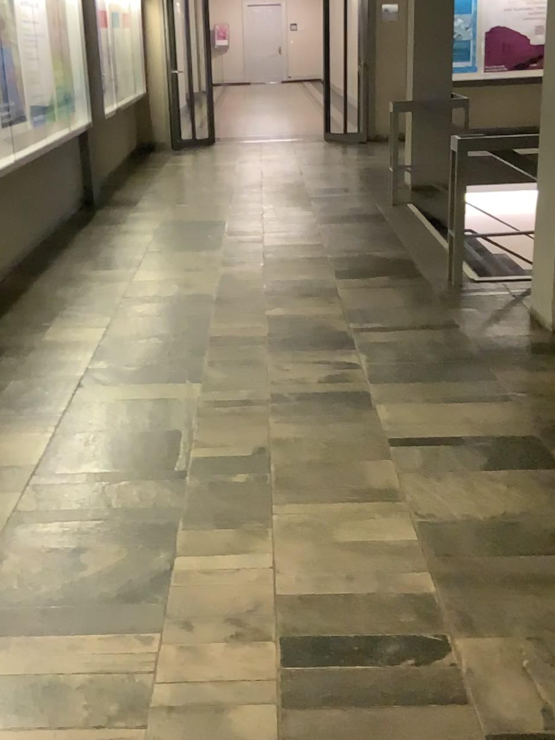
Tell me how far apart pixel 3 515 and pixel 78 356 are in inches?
62.5

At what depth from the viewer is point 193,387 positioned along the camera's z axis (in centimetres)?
425

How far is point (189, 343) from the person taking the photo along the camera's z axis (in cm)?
479

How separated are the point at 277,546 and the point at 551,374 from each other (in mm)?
1919

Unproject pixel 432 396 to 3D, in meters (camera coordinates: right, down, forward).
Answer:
(0.66, 0.11, 4.08)

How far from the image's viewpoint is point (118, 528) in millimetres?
3084

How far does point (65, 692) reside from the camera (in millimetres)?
2318

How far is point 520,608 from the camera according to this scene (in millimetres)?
2620

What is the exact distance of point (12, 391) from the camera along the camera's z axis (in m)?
4.24

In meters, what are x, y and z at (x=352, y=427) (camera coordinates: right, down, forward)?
(0.30, 0.23, 3.81)

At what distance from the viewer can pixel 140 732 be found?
2.19m

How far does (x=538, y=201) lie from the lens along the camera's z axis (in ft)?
15.5

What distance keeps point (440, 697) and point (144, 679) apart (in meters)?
0.72

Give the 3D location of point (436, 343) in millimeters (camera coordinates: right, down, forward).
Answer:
(786, -135, 4705)

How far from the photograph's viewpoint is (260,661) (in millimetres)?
2424
